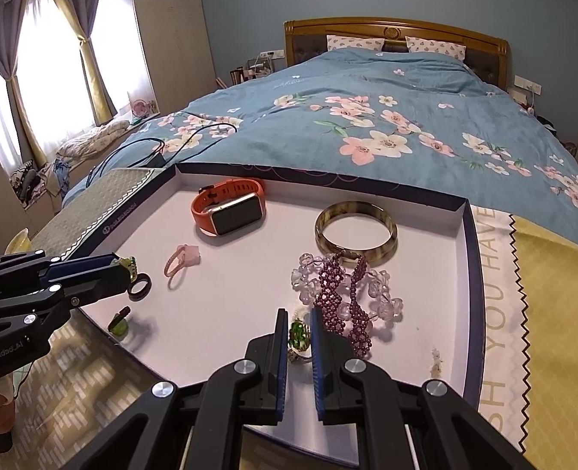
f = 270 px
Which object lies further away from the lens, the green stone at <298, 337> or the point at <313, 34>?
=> The point at <313, 34>.
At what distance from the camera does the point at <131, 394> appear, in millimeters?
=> Approx. 119 millimetres.
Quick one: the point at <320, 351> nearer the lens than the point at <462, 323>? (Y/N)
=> Y.
